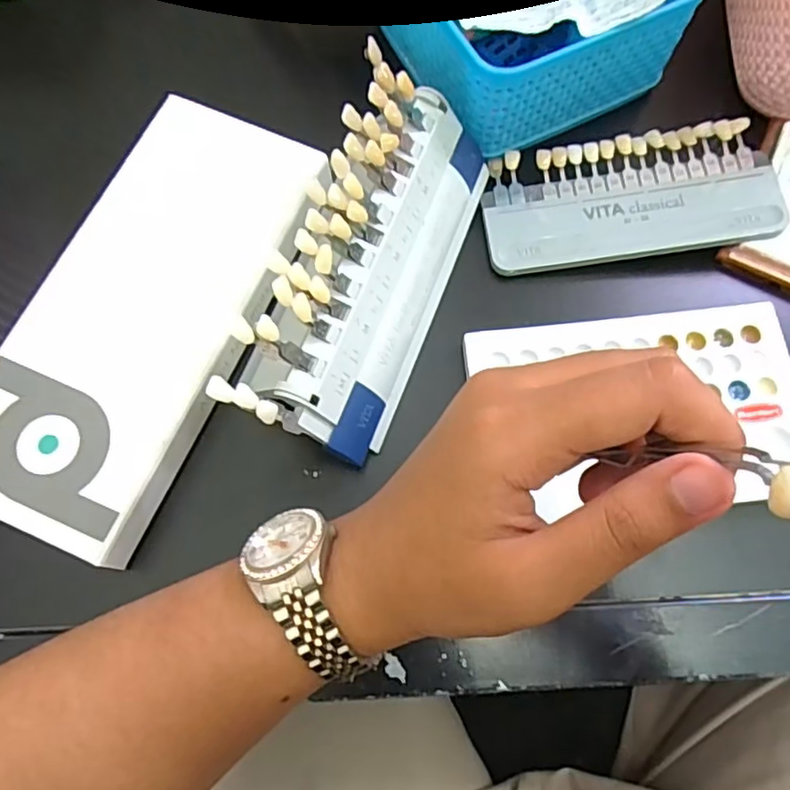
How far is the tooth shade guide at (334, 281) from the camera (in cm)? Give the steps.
Edges: (440, 97), (285, 431)
Actual size ~ 16.6 cm
Apparent size = sqrt((440 - 285)**2 + (431 - 97)**2) = 368 px
Focal length ~ 620 px
Distance = focal length * actual size / apparent size = 620 * 16.6 / 368 = 28.0 cm
